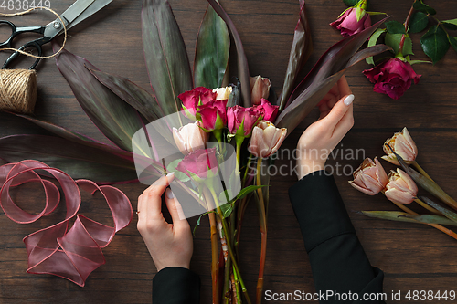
the rose bud at (x=392, y=78) width:
7 cm
the tulip bud at (x=369, y=177) grip opening:
4 cm
